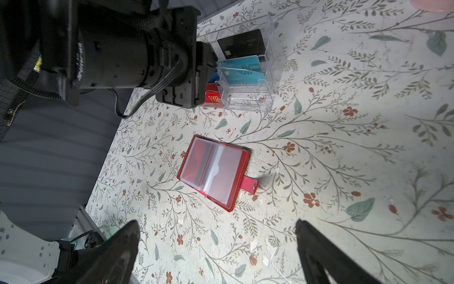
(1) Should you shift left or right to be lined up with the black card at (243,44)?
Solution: Right
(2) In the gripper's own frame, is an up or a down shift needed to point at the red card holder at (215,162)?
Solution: Down
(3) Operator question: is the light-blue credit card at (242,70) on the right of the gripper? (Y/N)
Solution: Y
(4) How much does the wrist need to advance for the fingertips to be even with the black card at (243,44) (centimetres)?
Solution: ~24.4 cm
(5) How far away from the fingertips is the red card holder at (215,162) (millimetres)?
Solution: ~224 mm
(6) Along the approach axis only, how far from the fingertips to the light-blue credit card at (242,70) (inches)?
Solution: ~9.7 in
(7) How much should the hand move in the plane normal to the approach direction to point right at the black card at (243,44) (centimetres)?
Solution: 4.6 cm to the right, 9.9 cm up
